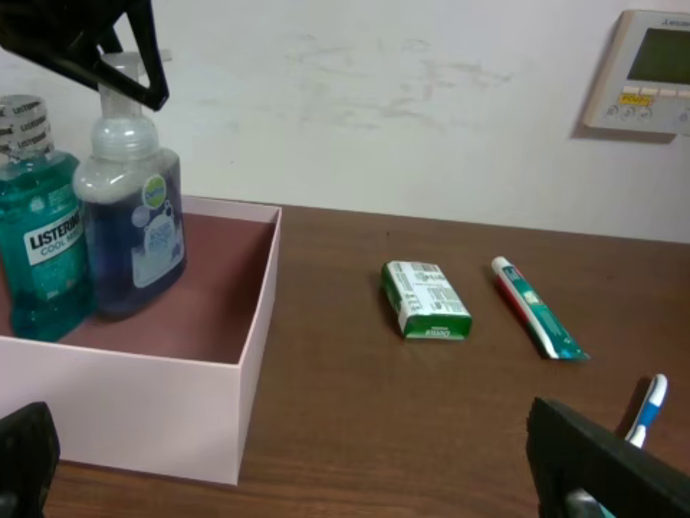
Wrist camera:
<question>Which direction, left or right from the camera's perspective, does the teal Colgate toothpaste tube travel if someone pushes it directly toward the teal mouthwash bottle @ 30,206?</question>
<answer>Left.</answer>
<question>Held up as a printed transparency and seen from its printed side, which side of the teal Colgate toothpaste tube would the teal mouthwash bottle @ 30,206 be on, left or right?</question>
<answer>Left.</answer>
